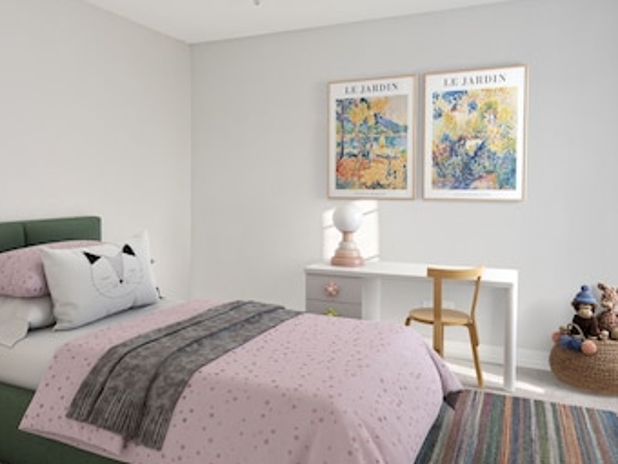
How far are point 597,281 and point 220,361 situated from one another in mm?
2932

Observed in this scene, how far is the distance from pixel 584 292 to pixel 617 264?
405 millimetres

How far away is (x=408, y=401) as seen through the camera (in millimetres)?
2279

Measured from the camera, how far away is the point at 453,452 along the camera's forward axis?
2.82 meters

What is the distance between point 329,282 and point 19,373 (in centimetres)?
217

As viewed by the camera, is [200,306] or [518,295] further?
[518,295]

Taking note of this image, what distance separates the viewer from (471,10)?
409 cm

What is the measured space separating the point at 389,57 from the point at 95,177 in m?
2.45

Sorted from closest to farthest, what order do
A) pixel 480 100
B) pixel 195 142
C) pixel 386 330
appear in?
pixel 386 330 → pixel 480 100 → pixel 195 142

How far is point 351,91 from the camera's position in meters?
4.43

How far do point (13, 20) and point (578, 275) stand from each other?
4110mm

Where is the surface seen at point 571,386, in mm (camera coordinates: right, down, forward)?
(1657, 977, 3703)

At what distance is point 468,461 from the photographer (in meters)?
2.73

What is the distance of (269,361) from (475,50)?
9.76 feet

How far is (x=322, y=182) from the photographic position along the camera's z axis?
15.2ft

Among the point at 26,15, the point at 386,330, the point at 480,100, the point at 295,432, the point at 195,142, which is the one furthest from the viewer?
the point at 195,142

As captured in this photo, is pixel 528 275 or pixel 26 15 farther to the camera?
pixel 528 275

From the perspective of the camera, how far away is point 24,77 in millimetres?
3304

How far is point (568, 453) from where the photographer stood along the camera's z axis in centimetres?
282

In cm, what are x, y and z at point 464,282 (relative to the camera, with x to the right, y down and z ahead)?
(113, 37, 418)

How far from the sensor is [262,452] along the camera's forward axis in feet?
6.15

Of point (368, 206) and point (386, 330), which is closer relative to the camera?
point (386, 330)

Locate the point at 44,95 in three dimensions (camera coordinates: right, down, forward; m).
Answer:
(-1.75, -0.90, 3.45)
